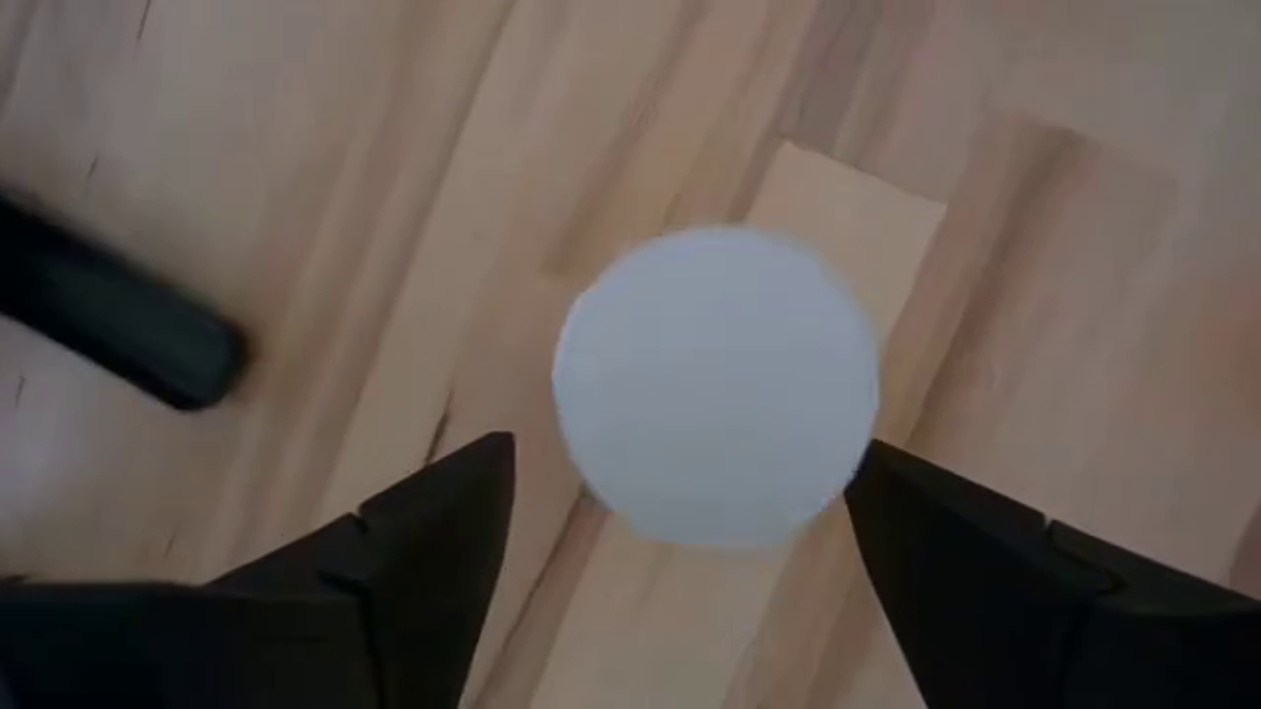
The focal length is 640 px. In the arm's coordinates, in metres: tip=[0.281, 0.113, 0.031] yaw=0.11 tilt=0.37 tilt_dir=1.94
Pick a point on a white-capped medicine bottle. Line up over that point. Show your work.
White-capped medicine bottle: pixel (718, 385)
Going straight down, the gripper lands at: (694, 473)
Gap right in the picture ~ 0.004 m
Gap up in the picture ~ 0.016 m
Picture right, in the arm's axes = (cos(yaw), sin(yaw)) = (cos(0.11), sin(0.11)) = (0.994, 0.110)
Picture up, in the arm's axes = (-sin(yaw), cos(yaw)) = (-0.110, 0.994)
Move = gap right * picture right + gap up * picture up = 0.004 * (0.994, 0.110) + 0.016 * (-0.110, 0.994) = (0.002, 0.016) m
Goal = tip + move = (0.281, 0.113) + (0.002, 0.016) = (0.283, 0.129) m
Length of the move = sqrt(0.002**2 + 0.016**2) = 0.016 m
Lined up before the move (within 0.02 m)? 0.016 < 0.02, so yes
